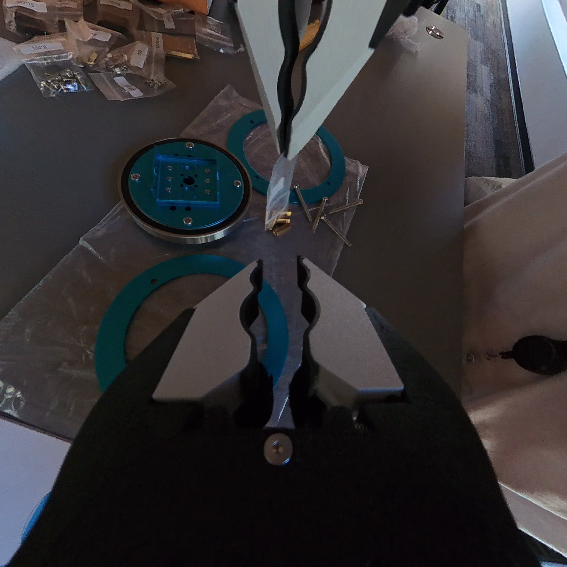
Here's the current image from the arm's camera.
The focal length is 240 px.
Q: Tell me the distance between the camera and the point at (507, 104). (Unit: mm)
A: 2031 millimetres
Q: which one closer to camera, the point at (371, 277) or the point at (276, 368)?
A: the point at (276, 368)
Q: I want to know how far the point at (538, 72) is from the point at (507, 104). (Unit: mm)
A: 275 millimetres
Q: how far away is the point at (276, 368) from the point at (533, 149)
(Unit: mm)
A: 2601 millimetres
Q: Which has the lower depth value, the point at (538, 72) or the point at (6, 193)?
A: the point at (6, 193)
Q: Which is closer: the point at (154, 61), the point at (533, 149)?
A: the point at (154, 61)
